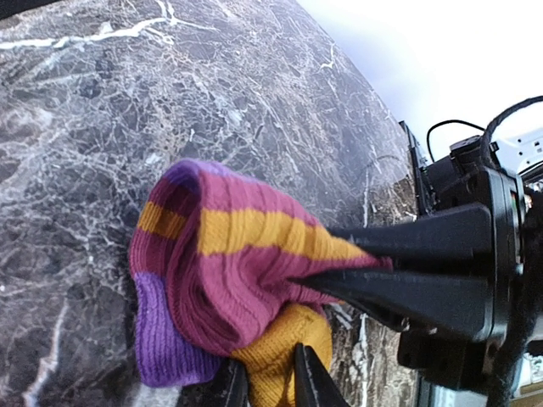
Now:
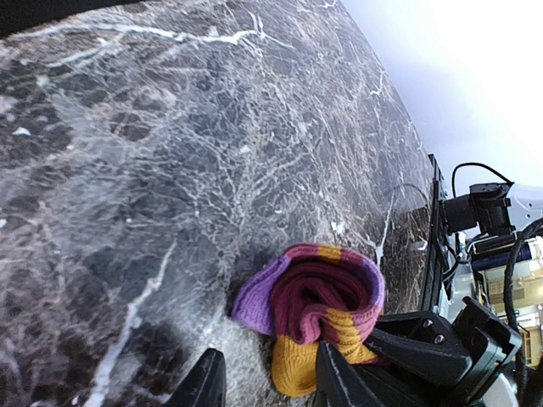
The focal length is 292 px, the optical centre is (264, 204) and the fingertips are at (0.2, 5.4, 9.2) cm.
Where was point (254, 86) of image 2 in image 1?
[163, 79]
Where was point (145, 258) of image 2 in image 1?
[30, 333]
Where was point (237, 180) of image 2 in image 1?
[144, 201]
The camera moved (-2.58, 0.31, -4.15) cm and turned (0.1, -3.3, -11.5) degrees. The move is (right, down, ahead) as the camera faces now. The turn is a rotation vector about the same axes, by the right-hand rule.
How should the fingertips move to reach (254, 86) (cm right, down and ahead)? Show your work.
Same point in image 1: (163, 79)
Lens distortion: too large to triangulate
Depth by eye: about 18.6 cm
Right of the camera: about -0.6 cm
Down from the camera: about -7.9 cm
Offset = (right, down, depth) - fingertips = (-0.6, -7.9, 18.6) - (0.2, 5.4, 9.2) = (-0.8, -13.3, 9.4) cm
Would closing now pinch that exact spot? no
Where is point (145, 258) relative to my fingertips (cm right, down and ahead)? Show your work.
Same point in image 1: (30, 333)
Lens distortion: too large to triangulate
Depth by eye: about 10.7 cm
Right of the camera: about -4.7 cm
Down from the camera: about 2.1 cm
Offset = (right, down, depth) - fingertips = (-4.7, 2.1, 10.7) - (0.2, 5.4, 9.2) = (-4.9, -3.3, 1.5) cm
Would closing now pinch that exact spot? no
